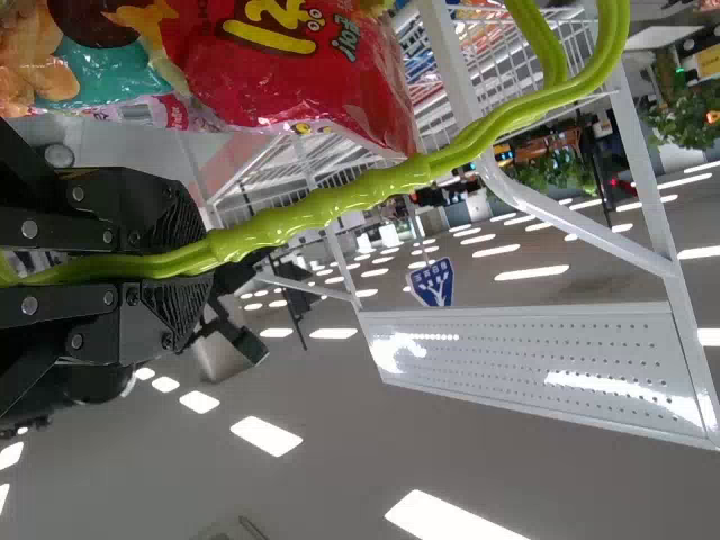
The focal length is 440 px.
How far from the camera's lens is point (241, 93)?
0.221m

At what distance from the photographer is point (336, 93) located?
227 mm

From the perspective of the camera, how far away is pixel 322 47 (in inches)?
8.89

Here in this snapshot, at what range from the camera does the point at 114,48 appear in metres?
0.225

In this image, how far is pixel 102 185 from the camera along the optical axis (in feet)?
0.476

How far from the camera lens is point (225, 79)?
22.0cm

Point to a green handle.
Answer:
[339, 203]

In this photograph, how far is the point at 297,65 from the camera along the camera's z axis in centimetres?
22.1
